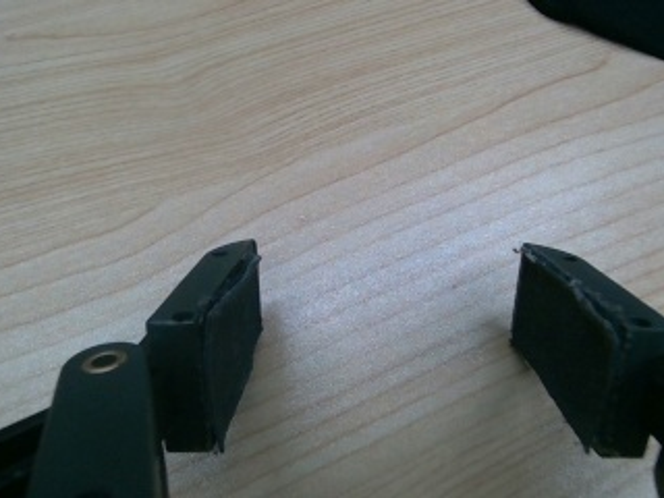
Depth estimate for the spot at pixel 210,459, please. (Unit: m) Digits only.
0.093
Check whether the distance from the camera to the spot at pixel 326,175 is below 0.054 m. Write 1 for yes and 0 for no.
0
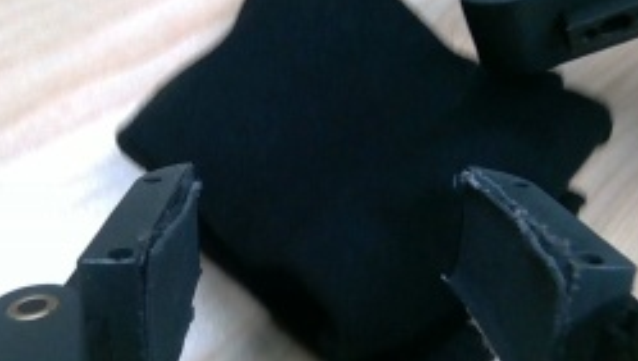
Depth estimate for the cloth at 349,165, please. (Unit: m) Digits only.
0.148
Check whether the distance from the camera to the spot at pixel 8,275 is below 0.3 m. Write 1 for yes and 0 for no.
1
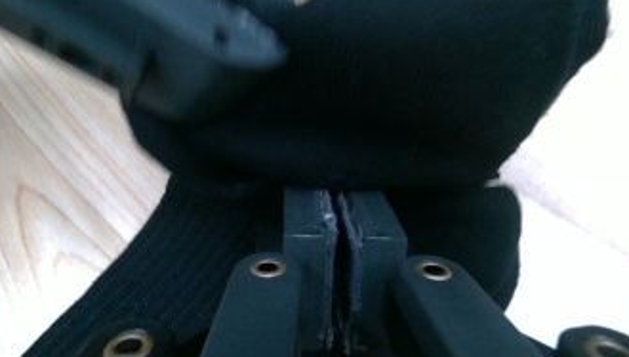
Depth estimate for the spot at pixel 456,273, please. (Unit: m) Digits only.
0.065
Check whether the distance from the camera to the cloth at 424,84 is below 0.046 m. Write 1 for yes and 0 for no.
0
